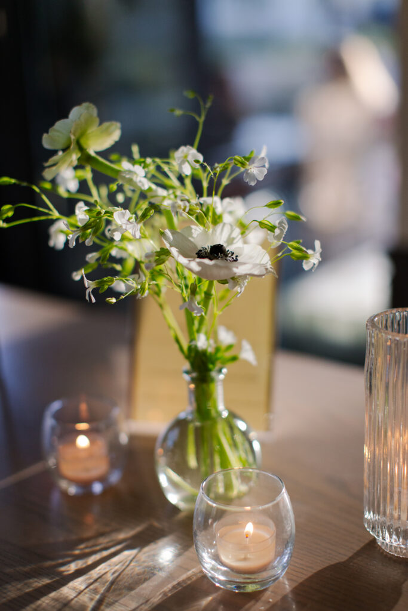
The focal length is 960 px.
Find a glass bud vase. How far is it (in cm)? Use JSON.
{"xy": [202, 440], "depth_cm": 68.5}
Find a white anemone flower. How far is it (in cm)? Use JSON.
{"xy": [217, 252], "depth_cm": 60.4}
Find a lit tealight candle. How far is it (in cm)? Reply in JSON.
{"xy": [247, 545], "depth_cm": 60.1}
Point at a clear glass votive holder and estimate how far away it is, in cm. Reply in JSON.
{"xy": [244, 528], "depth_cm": 61.0}
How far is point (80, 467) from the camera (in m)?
0.738
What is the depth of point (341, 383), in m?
0.935
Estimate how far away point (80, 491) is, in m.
0.735
